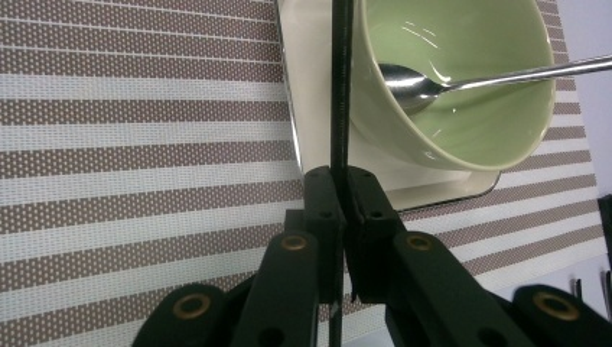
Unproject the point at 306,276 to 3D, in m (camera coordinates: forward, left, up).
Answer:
(0.062, 0.000, -0.020)

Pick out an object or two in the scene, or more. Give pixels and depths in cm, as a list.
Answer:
- green bowl [478, 120]: 19.1 cm
- black chopstick [341, 87]: 9.2 cm

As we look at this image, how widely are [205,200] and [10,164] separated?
80 millimetres

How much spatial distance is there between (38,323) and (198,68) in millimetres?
133

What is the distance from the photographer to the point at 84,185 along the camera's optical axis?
13.8cm

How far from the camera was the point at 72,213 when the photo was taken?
0.445 ft

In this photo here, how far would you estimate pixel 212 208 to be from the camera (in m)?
0.16

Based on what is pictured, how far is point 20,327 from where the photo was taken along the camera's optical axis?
12.5cm

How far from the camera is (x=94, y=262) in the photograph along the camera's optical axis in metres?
0.14

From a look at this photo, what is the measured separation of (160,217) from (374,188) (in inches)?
4.19

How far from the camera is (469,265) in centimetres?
21.8

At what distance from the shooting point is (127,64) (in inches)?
5.96

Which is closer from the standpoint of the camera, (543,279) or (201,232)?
(201,232)

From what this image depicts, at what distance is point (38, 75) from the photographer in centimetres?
13.7

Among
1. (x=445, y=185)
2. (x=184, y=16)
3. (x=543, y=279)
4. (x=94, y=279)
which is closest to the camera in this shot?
(x=94, y=279)

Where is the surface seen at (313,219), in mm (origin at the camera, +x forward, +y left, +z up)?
(79, -2, -11)

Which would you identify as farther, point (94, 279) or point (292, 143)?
point (292, 143)

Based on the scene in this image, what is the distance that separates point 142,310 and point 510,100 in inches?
8.79
